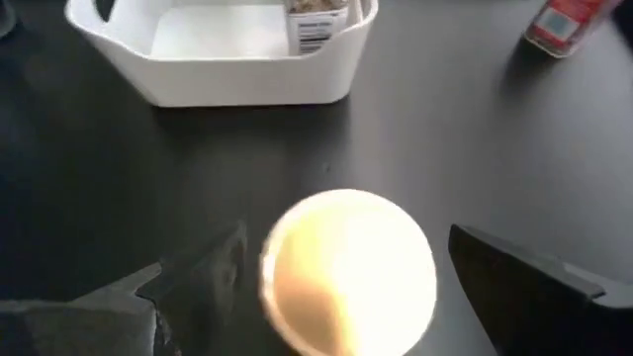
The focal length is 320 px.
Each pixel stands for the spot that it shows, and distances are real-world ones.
straight-line distance the spot at column 451, row 265 to the spot at column 518, row 51	0.242 meters
the spot at column 126, row 23/the spot at column 424, row 76 farther from lens	the spot at column 424, row 76
lens-to-spot at column 359, row 94 distance	0.295 meters
the spot at column 451, row 265 z distance from camera	0.223 meters
closest between the spot at column 22, row 218 and the spot at column 518, row 51	the spot at column 22, row 218
